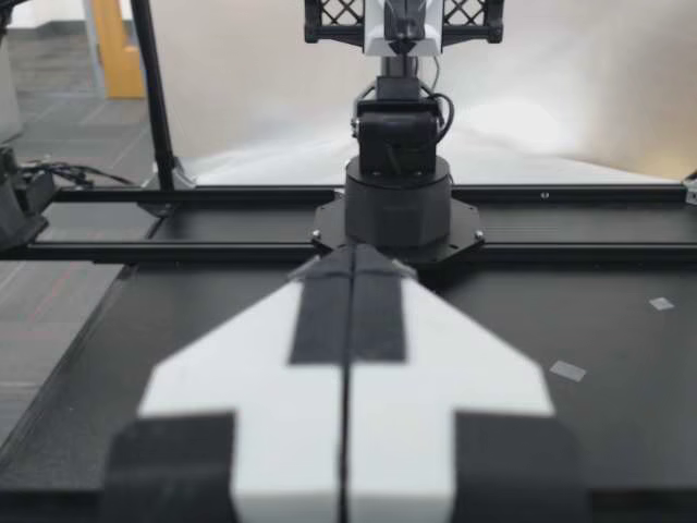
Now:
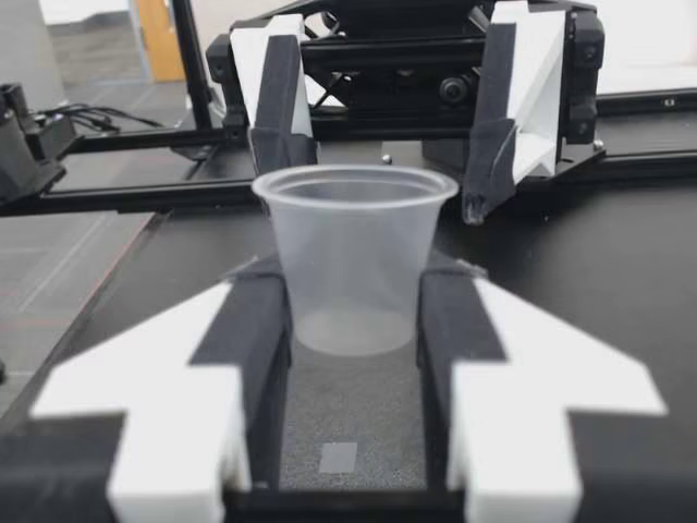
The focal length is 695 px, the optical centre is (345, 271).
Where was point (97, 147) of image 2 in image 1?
[72, 198]
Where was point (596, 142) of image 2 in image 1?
[477, 232]
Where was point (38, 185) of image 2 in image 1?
[26, 236]
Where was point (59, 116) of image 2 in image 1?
[41, 172]
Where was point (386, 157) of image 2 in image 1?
[316, 232]
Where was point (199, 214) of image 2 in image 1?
[162, 269]
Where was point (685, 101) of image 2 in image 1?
[557, 195]
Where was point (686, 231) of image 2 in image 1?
[533, 309]
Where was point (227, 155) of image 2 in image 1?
[185, 214]
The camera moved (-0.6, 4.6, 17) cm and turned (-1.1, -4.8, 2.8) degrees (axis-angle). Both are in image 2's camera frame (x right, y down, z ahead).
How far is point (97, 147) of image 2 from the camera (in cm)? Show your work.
In image 1: (72, 198)
Lens distortion: small
Without the rotation = (72, 198) rotated by (1.1, 4.8, -2.8) degrees = (133, 198)
Parallax in y = 198 − 147 = 51 px
Pixels from centre = 198 − 271 = -73 px
Depth = (focal length × move down − pixels from centre × move ahead) ÷ parallax = (695 × 4.6 − (-73) × 17) ÷ 51 = (3197 − (-1241)) ÷ 51 = 4438 ÷ 51 = 87.0 cm
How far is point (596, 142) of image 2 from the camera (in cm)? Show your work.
In image 1: (477, 232)
Lens distortion: small
Without the rotation = (477, 232) rotated by (1.1, 4.8, -2.8) degrees = (536, 210)
Parallax in y = 210 − 142 = 68 px
Pixels from centre = 210 − 271 = -61 px
Depth = (focal length × move down − pixels from centre × move ahead) ÷ parallax = (695 × 4.6 − (-61) × 17) ÷ 68 = (3197 − (-1037)) ÷ 68 = 4234 ÷ 68 = 62.3 cm
